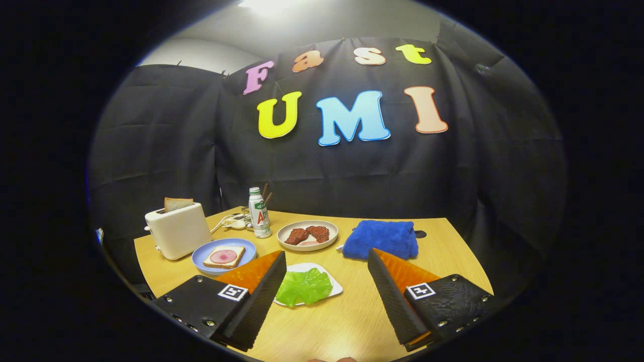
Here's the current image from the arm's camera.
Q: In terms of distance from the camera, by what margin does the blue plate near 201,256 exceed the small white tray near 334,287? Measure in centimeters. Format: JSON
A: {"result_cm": 6.1}
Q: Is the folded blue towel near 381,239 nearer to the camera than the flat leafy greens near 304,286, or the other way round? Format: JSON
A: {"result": "flat leafy greens"}
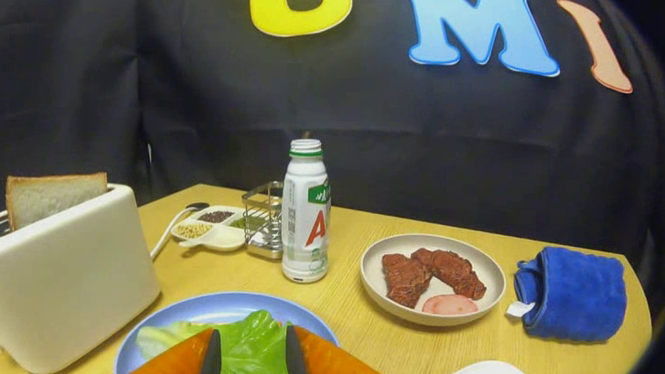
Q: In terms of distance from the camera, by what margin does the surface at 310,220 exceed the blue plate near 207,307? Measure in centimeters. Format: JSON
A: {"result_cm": 8.5}
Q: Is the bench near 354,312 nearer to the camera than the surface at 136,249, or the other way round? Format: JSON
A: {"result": "surface at 136,249"}
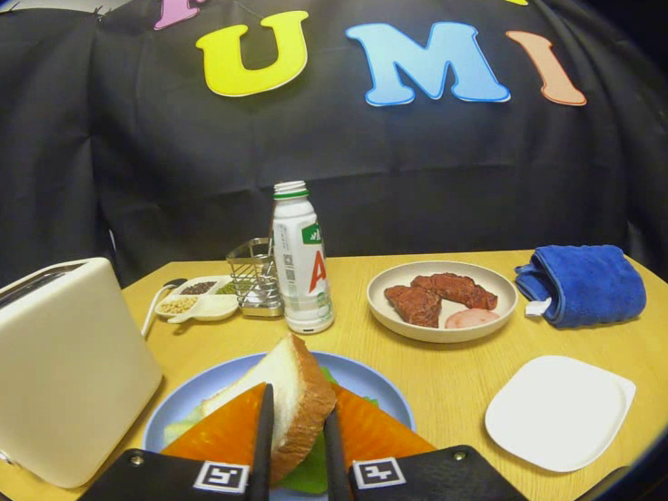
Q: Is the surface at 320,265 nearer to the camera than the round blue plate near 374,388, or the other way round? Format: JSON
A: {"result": "round blue plate near 374,388"}
